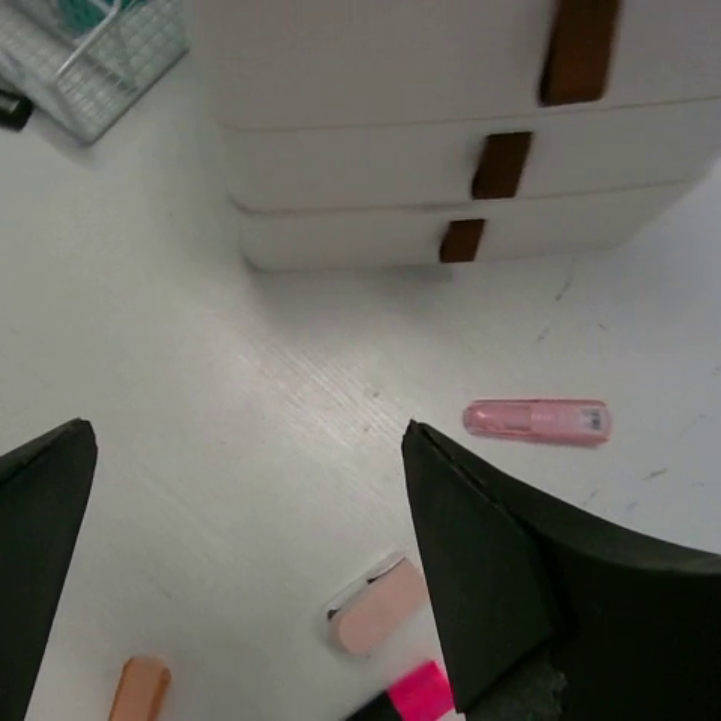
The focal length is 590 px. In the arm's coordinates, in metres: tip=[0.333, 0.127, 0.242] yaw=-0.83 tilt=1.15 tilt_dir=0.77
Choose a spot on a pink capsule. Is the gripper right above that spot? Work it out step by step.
Pink capsule: pixel (538, 421)
Where the gripper would land: (282, 489)
Gap right in the image: about 0.156 m
Gap up in the image: about 0.040 m
Image right, in the arm's axes = (cos(yaw), sin(yaw)) = (cos(-0.83), sin(-0.83)) = (0.675, -0.738)
Image up, in the arm's axes = (-sin(yaw), cos(yaw)) = (0.738, 0.675)
Move = gap right * image right + gap up * image up = 0.156 * (0.675, -0.738) + 0.040 * (0.738, 0.675) = (0.135, -0.088) m
New position = tip + move = (0.333, 0.127) + (0.135, -0.088) = (0.468, 0.039) m
Distance to move = sqrt(0.135^2 + (-0.088)^2) = 0.161 m
Lined up (within 0.02 m)? 0.161 >= 0.02, so no
